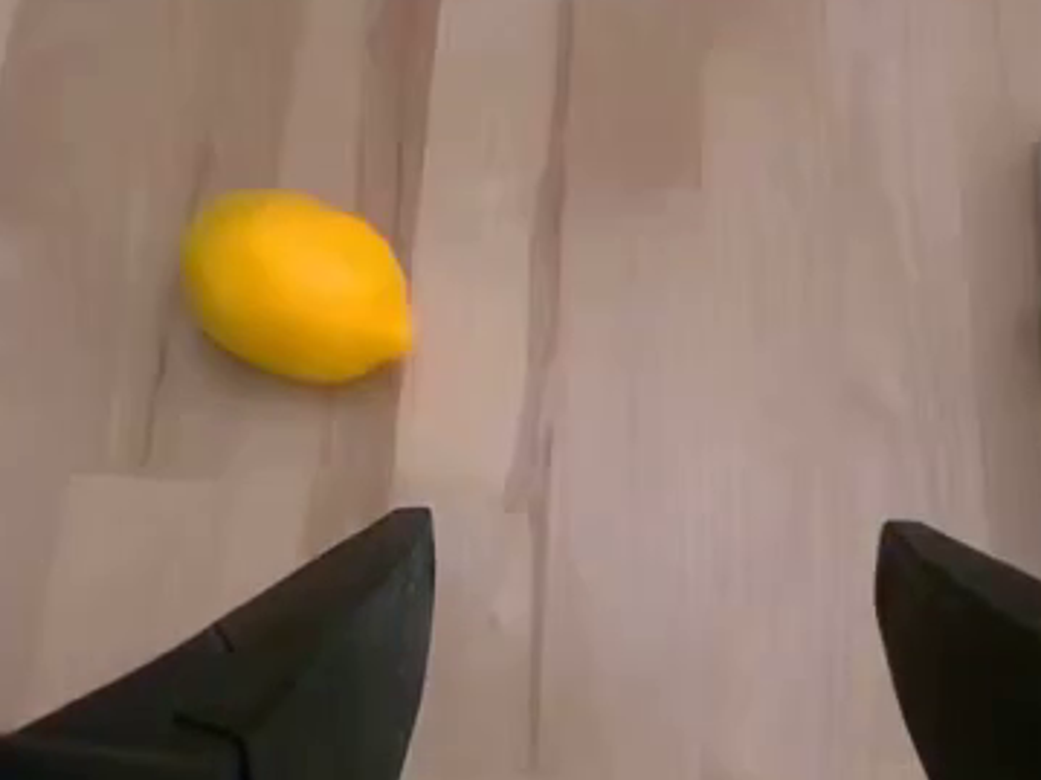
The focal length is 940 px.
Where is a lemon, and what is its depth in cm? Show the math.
Pixel: (294, 279)
Opposite edges: (187, 287), (404, 287)
Span in the image = 404 - 187 = 217 px
Physical span ~ 5.8 cm
Distance = focal length * physical span / span in the image = 940 * 5.8 / 217 = 25.1 cm
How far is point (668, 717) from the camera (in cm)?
27.3
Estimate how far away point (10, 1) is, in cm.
31.2
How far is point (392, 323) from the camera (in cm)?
26.5
